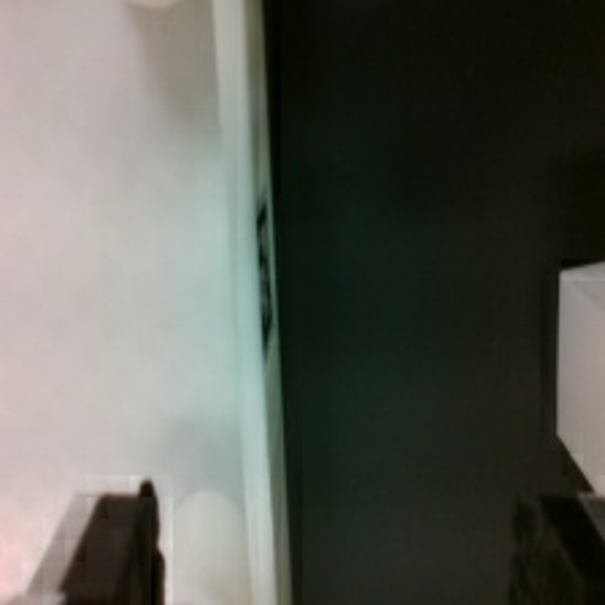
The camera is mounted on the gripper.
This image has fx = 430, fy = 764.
What is the distance between the camera and the spot at (395,509)?
[A] 141 mm
[B] 978 mm
[C] 269 mm
[D] 513 mm
A
Along the viewing direction, how far away is the spot at (68,441)?
[A] 67 mm
[B] 32 mm
[C] 16 mm
[D] 138 mm
D
Along the viewing direction, how far away is the spot at (152,166)?
[A] 122 mm
[B] 250 mm
[C] 60 mm
[D] 510 mm
A
What's the distance to the spot at (247,511) from the camera position?
[A] 277 mm
[B] 141 mm
[C] 545 mm
B
Camera distance of the spot at (509,282)?
[A] 189 mm
[B] 128 mm
B
is the camera less than 200 mm away from the spot at (568,409)
[A] Yes
[B] No
A
In this photo, does the spot at (565,482) lie less than 70 mm from the point the shot was taken from?
[A] Yes
[B] No
B
The spot at (509,282) is how far from the spot at (247,511)?
[A] 186 mm
[B] 91 mm
[C] 379 mm
B
